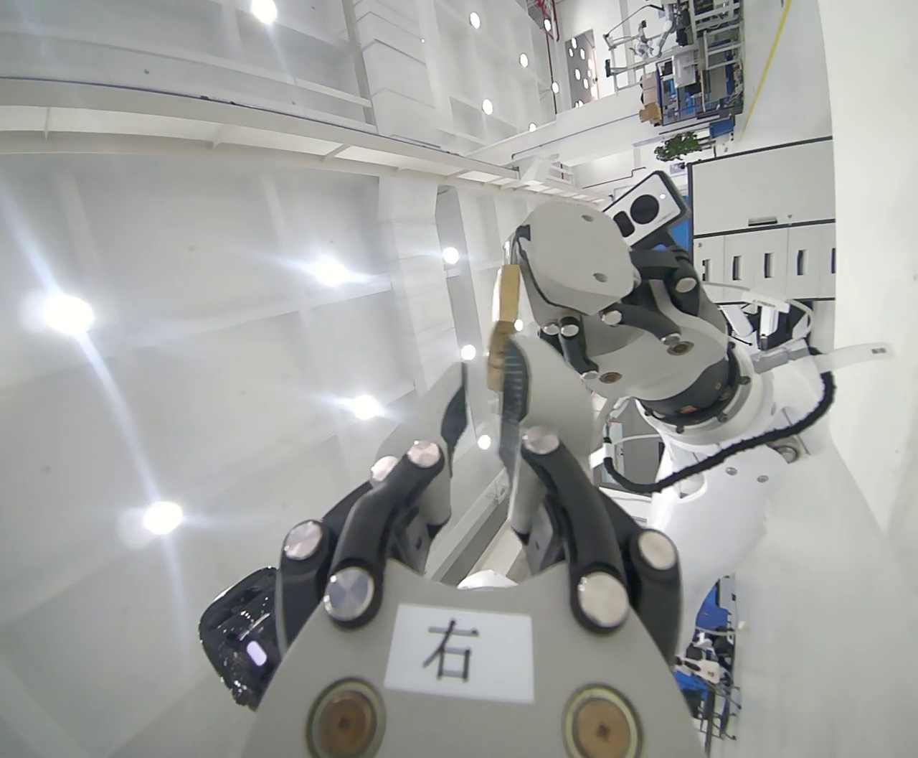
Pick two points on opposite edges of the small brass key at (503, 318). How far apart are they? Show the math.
Real size: about 5.5 cm
Edge pixels: (496, 392), (509, 264)
Size in pixels = sqrt((509 - 496)^2 + (392 - 264)^2) = 129 px
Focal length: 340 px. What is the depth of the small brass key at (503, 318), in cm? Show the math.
Depth = focal length * real size / size in pixels = 340 * 5.5 / 129 = 14.5 cm
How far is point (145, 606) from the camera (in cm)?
200.3
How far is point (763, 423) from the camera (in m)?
0.25
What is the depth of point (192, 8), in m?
2.20
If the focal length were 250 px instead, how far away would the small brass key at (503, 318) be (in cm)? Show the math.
Depth = focal length * real size / size in pixels = 250 * 5.5 / 129 = 10.7 cm
